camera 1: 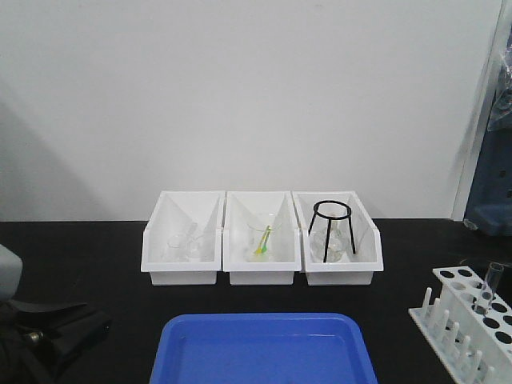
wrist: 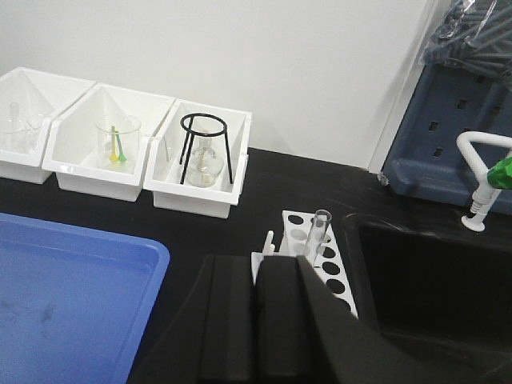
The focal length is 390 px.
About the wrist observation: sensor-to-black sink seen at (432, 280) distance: 804 mm
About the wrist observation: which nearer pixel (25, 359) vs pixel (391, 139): Pixel (25, 359)
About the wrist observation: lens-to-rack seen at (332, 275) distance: 487 mm
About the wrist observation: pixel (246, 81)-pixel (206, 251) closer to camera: Pixel (206, 251)
